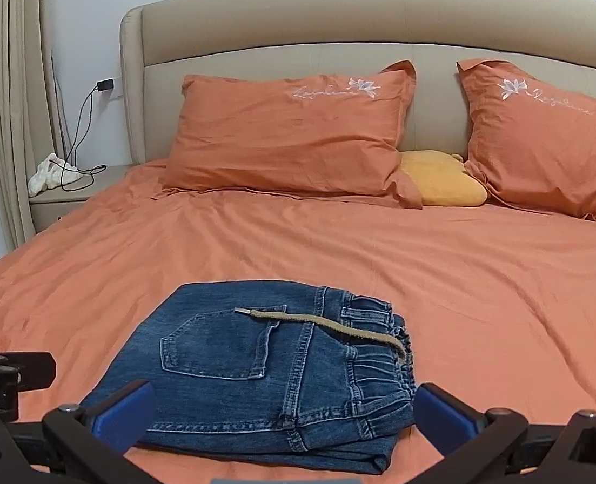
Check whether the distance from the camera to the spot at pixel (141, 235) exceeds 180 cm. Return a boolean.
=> false
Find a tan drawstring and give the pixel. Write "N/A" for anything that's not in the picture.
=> (345, 329)
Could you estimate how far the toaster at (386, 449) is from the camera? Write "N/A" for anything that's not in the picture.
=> N/A
